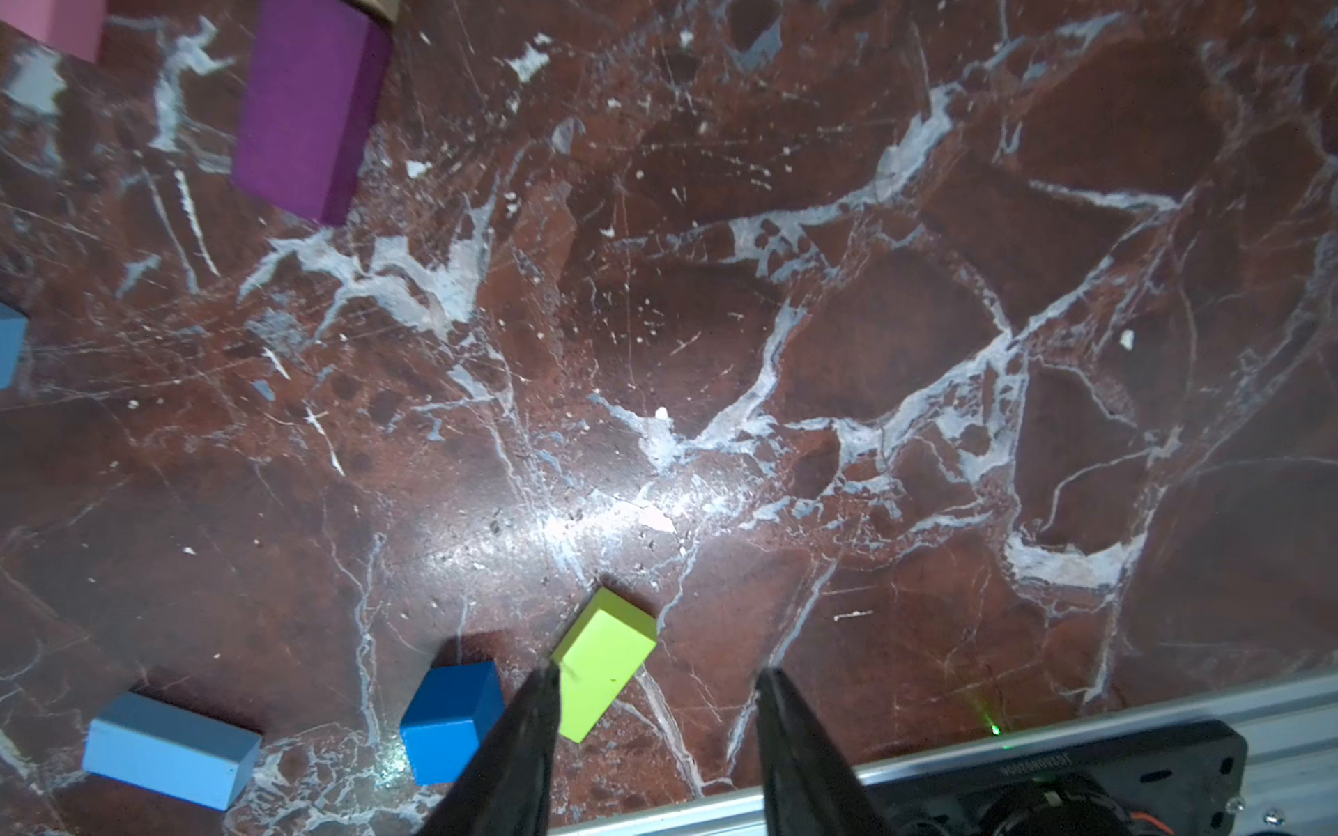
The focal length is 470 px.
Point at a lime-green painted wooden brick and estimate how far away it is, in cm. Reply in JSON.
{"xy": [606, 646], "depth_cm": 19.7}
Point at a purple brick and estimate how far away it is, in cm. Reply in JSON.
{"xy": [323, 47], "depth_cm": 14.2}
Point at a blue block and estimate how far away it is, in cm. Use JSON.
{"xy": [155, 747], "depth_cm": 20.3}
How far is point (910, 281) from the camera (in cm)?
17.9
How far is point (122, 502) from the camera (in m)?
0.191
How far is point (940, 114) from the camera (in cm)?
16.5
